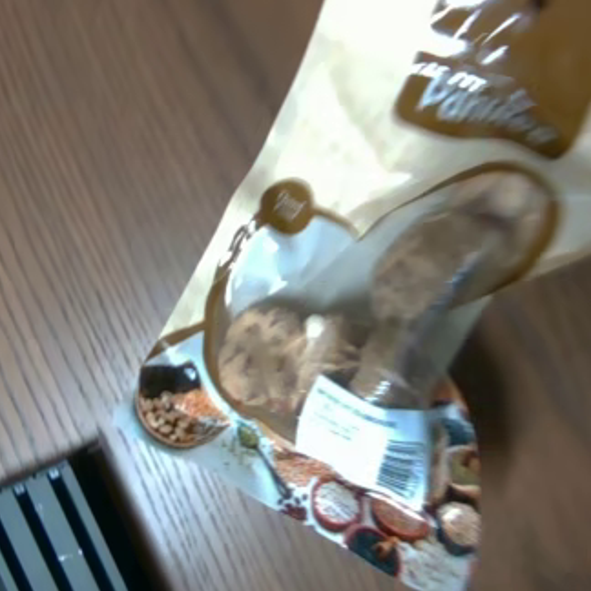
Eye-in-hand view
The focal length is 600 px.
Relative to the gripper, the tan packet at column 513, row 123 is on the right.
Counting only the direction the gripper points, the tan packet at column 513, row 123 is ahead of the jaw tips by 15.3 cm.
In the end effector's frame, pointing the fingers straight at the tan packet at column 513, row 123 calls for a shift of 9.6 cm to the right and 4.2 cm up.
